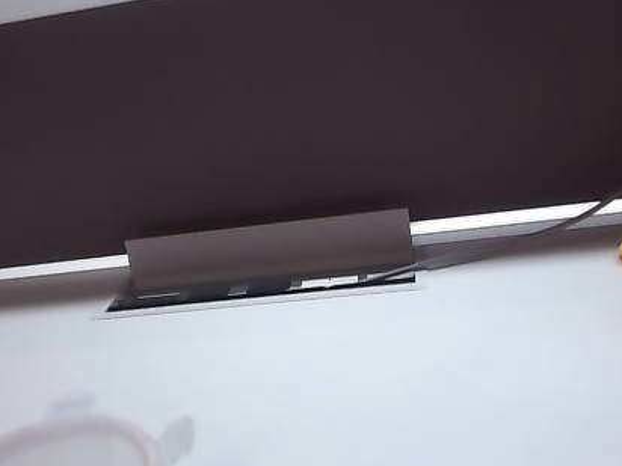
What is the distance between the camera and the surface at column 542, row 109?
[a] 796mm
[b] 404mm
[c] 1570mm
a
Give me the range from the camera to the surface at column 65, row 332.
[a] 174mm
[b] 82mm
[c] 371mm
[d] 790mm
d
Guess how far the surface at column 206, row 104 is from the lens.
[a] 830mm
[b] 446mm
a
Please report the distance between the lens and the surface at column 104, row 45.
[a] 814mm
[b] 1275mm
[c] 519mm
a
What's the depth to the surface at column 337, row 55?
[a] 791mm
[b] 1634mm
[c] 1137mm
a
